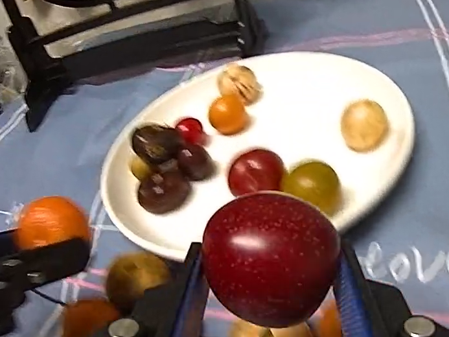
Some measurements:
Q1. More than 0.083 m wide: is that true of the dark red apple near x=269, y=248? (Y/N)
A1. N.

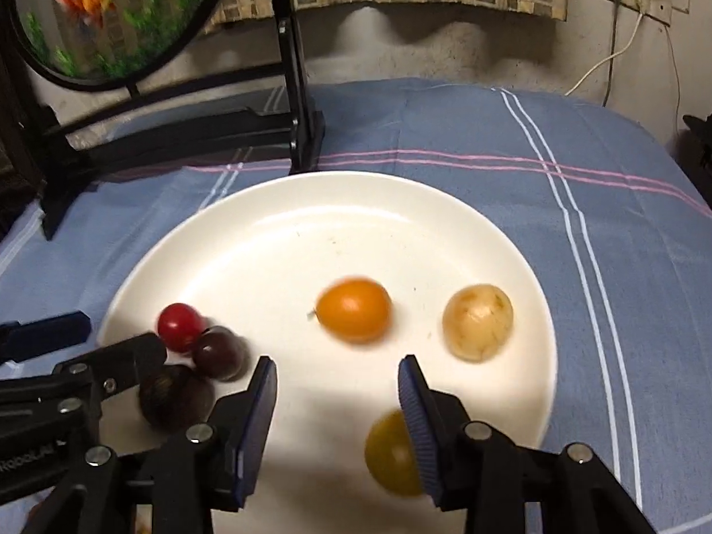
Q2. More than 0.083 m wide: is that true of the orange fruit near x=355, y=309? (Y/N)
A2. N.

